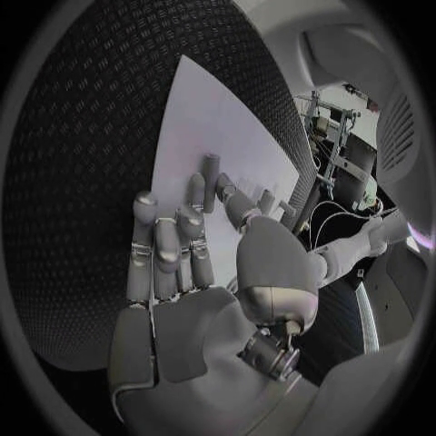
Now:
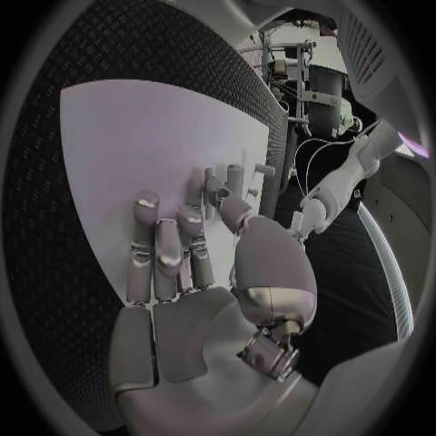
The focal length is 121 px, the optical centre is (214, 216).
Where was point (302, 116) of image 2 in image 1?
[329, 178]
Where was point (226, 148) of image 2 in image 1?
[265, 174]
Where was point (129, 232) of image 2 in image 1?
[181, 193]
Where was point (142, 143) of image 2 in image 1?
[217, 135]
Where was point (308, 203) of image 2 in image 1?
[313, 255]
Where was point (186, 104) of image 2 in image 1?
[252, 125]
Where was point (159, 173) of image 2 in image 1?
[219, 164]
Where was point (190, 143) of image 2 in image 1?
[244, 156]
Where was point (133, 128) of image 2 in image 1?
[216, 120]
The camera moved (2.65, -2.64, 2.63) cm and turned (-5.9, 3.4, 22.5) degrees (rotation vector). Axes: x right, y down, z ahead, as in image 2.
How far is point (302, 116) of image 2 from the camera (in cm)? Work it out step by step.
Same point in image 1: (329, 178)
Lens distortion: too large to triangulate
Depth by eye ≈ 84.6 cm
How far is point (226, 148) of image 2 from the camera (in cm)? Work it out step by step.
Same point in image 1: (265, 174)
Lens distortion: too large to triangulate
Depth by eye ≈ 16.4 cm
